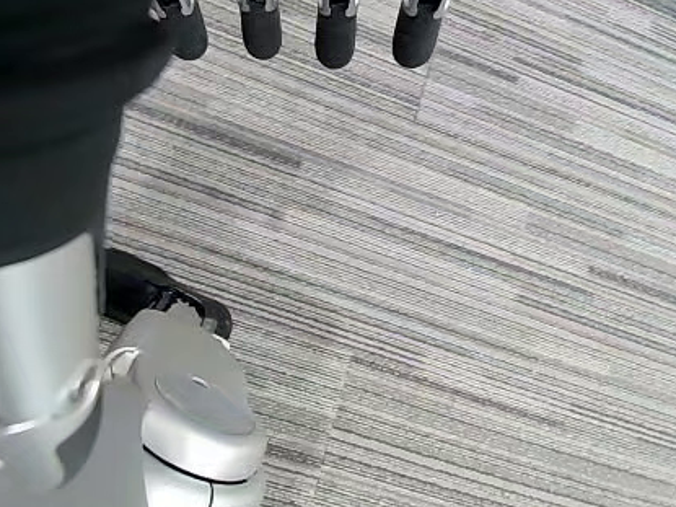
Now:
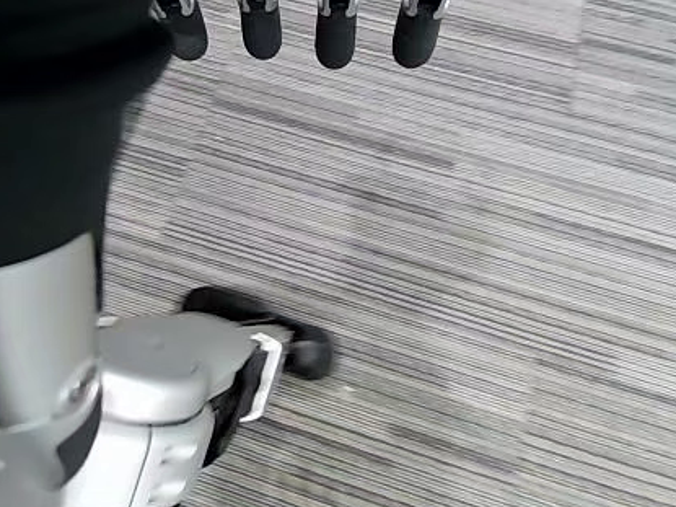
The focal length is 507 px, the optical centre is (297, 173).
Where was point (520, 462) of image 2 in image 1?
[325, 455]
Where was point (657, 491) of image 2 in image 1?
[444, 478]
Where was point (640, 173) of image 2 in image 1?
[469, 184]
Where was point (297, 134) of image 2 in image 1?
[137, 118]
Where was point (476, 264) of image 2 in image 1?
[308, 265]
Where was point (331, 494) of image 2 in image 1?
hidden
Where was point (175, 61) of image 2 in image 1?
hidden
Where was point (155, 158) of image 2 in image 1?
out of view
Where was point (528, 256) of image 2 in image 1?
[358, 258]
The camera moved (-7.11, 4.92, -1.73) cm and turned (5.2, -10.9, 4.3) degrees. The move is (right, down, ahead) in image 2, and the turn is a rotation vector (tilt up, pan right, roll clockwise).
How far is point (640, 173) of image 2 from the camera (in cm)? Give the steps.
In image 1: (469, 184)
Lens distortion: small
Without the rotation = (469, 184) rotated by (-5.2, 10.9, -4.3) degrees = (589, 215)
Disparity in x = 589 − 640 = -51 px
Pixels from centre = 589 − 297 = 292 px
Depth = (focal length × move right − pixels from centre × move ahead) ÷ disparity = (507 × (-7.11) − 292 × (-1.73)) ÷ (-51) = (-3604.77 − (-505.16)) ÷ (-51) = -3099.61 ÷ (-51) = 60.8 cm
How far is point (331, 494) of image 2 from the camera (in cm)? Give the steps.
In image 1: hidden, so can't triangulate
Estimated depth ≈ 50.8 cm
